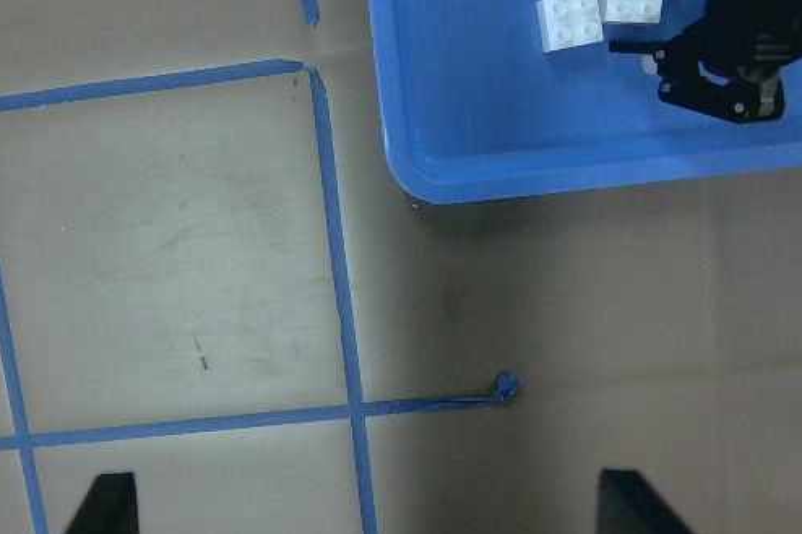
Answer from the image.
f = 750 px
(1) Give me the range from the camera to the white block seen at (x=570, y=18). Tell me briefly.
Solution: Around 457 mm.
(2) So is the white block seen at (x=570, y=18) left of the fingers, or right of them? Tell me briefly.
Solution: right
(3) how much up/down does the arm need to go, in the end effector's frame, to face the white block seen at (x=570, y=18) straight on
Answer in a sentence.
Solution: You need 139 mm up.
